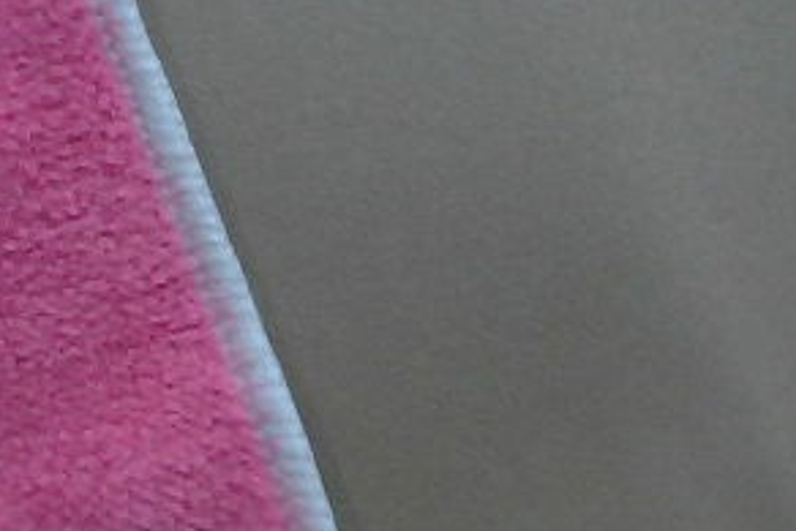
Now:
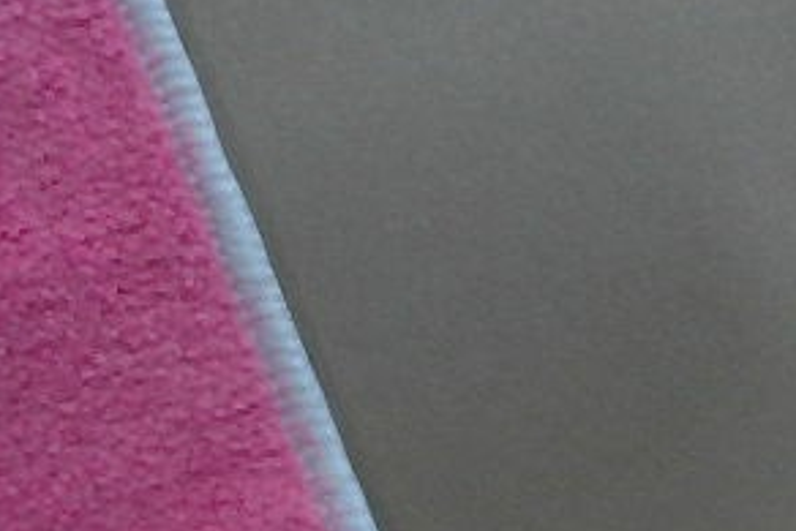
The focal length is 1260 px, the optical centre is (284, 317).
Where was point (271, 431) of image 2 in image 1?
[190, 304]
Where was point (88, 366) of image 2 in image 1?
[10, 239]
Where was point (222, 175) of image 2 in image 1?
[144, 53]
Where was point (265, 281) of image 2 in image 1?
[186, 158]
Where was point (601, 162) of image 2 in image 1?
[516, 45]
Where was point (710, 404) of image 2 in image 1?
[618, 281]
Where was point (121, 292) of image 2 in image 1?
[43, 167]
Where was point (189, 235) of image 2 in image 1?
[111, 111]
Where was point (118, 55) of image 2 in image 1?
out of view
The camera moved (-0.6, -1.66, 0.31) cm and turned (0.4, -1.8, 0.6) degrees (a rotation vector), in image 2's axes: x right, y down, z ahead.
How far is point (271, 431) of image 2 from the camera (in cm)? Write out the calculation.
In image 1: (190, 304)
Lens distortion: small
Corrected for the turn = (190, 304) rotated by (-0.4, 1.8, -0.6) degrees = (230, 314)
Disparity in y = 314 − 431 = -117 px
Pixels from centre = 314 − 317 = -3 px
Depth = (focal length × move down − pixels from centre × move ahead) / disparity = (1260 × (-1.66) − (-3) × 0.31) / (-117) = (-2091.6 − (-0.93)) / (-117) = -2090.67 / (-117) = 17.9 cm
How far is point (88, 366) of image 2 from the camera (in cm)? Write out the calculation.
In image 1: (10, 239)
Lens distortion: small
Corrected for the turn = (10, 239) rotated by (-0.4, 1.8, -0.6) degrees = (51, 251)
Disparity in y = 251 − 366 = -115 px
Pixels from centre = 251 − 317 = -66 px
Depth = (focal length × move down − pixels from centre × move ahead) / disparity = (1260 × (-1.66) − (-66) × 0.31) / (-115) = (-2091.6 − (-20.46)) / (-115) = -2071.14 / (-115) = 18.0 cm
